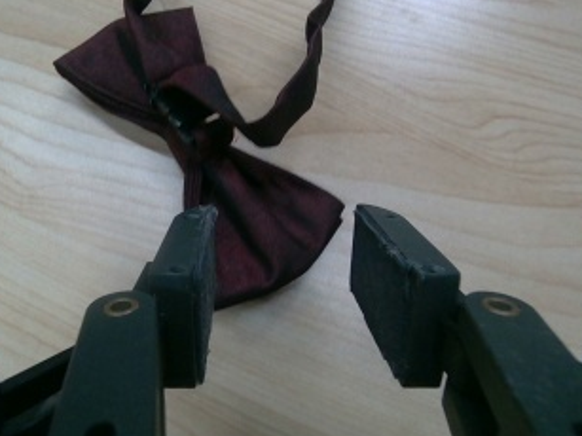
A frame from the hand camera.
Question: Which of pixel (x=510, y=323) and pixel (x=306, y=135) is at the front, depth-wise?
Answer: Pixel (x=510, y=323)

Question: Under 34 cm from the camera, pixel (x=88, y=249)?
Answer: Yes

Question: Which one is more in the foreground, pixel (x=163, y=190) or pixel (x=391, y=12)?
Answer: Pixel (x=163, y=190)

Question: Which is closer to where the photo was taken from, pixel (x=99, y=243) or pixel (x=57, y=33)?
Answer: Pixel (x=99, y=243)

Question: Tell me the distance between pixel (x=57, y=33) and pixel (x=88, y=249). Report lengths in centimetres.
Answer: 9.7 cm

